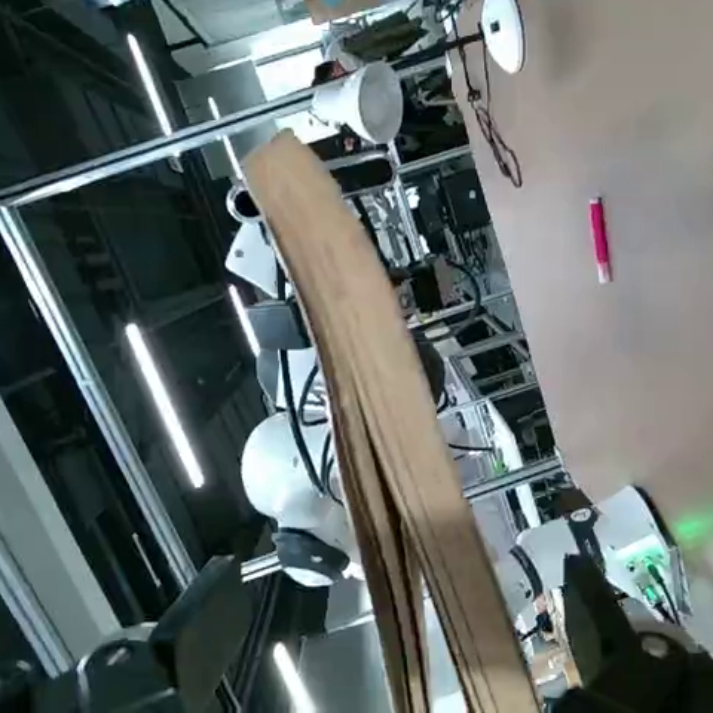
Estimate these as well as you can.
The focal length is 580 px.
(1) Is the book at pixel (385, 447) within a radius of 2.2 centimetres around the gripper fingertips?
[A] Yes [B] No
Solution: [B]
